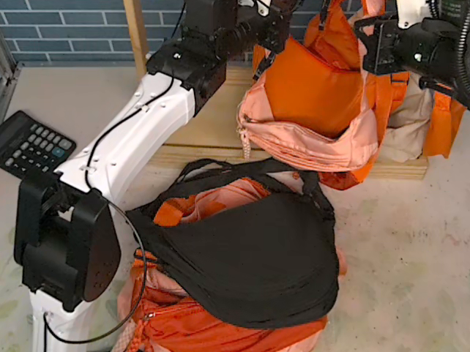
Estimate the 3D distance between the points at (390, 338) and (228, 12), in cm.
58.6
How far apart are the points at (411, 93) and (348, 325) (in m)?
0.403
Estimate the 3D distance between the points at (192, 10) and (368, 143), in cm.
33.2
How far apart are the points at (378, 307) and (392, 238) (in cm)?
13.1
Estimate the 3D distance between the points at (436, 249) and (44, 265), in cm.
69.0
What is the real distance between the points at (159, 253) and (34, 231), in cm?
27.5
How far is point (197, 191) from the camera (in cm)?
95.0
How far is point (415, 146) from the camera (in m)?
0.953
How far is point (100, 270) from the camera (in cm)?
54.6
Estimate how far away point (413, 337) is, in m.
0.862
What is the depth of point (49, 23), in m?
1.180
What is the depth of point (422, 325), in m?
0.873
